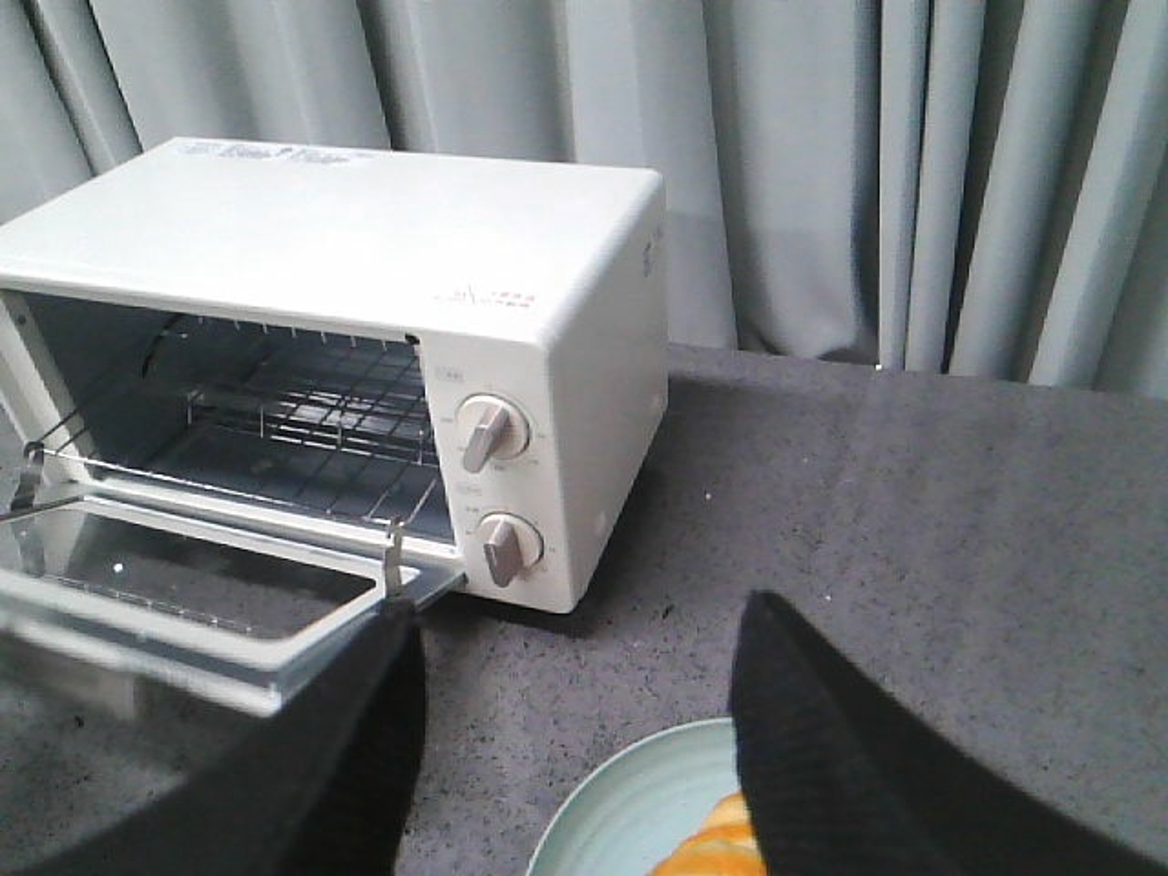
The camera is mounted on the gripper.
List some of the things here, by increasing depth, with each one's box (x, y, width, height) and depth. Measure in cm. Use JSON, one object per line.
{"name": "light green plate", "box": [527, 719, 212, 157], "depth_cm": 40.8}
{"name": "grey curtain", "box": [0, 0, 1168, 398], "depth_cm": 62.2}
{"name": "white toaster oven", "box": [0, 139, 666, 573], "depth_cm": 66.3}

